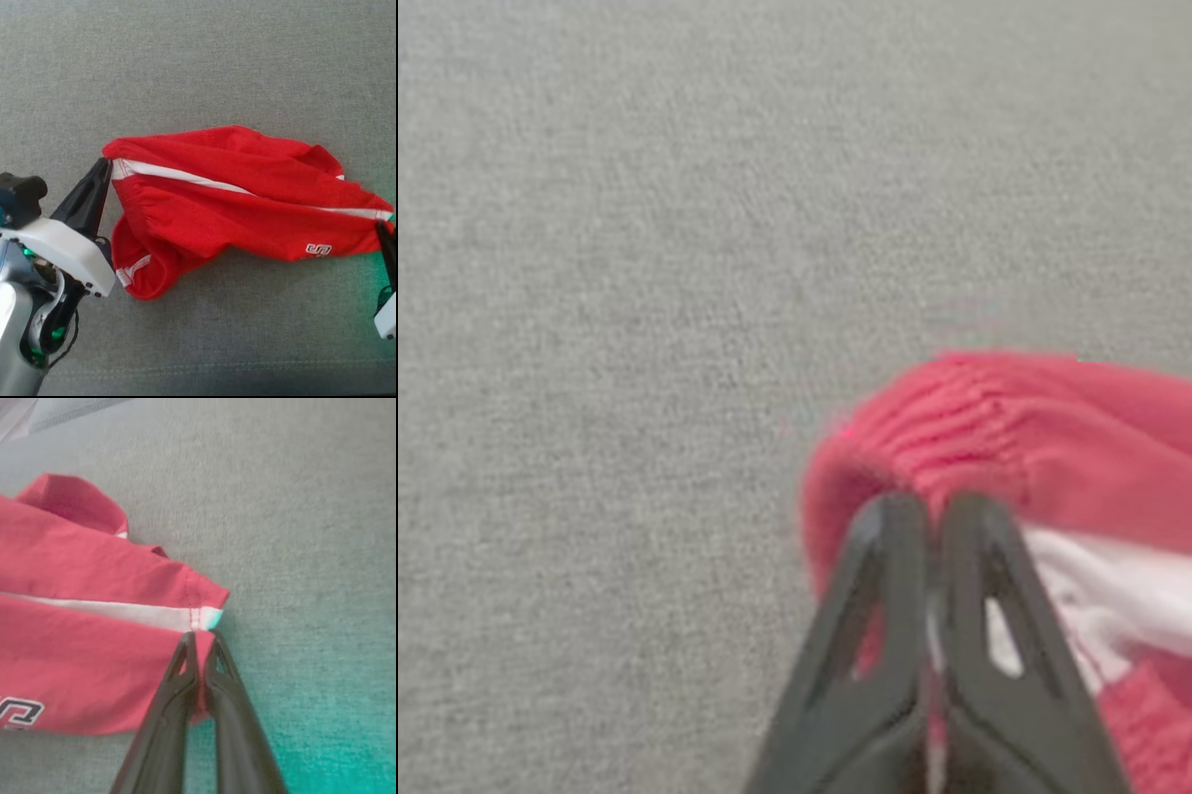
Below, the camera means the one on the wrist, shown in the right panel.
the spot at pixel (873, 762) camera distance (centimeters) ... 7
foreground pick, the spot at pixel (730, 657) vs the spot at pixel (555, 85) ... spot at pixel (730, 657)
the spot at pixel (889, 262) range from camera (centimeters) ... 26
the spot at pixel (865, 57) range from camera (centimeters) ... 33
